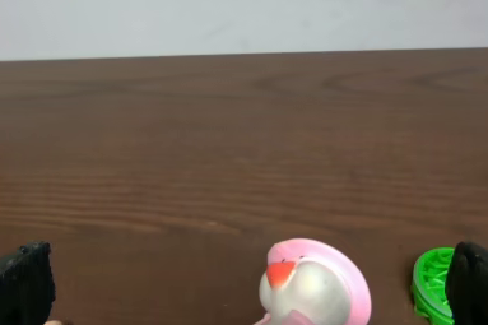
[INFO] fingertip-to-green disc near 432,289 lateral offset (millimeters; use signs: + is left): -113
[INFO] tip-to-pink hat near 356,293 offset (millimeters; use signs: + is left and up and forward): [-63, -118, 94]
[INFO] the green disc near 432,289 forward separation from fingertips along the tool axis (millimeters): 106
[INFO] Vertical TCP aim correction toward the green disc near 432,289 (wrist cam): down
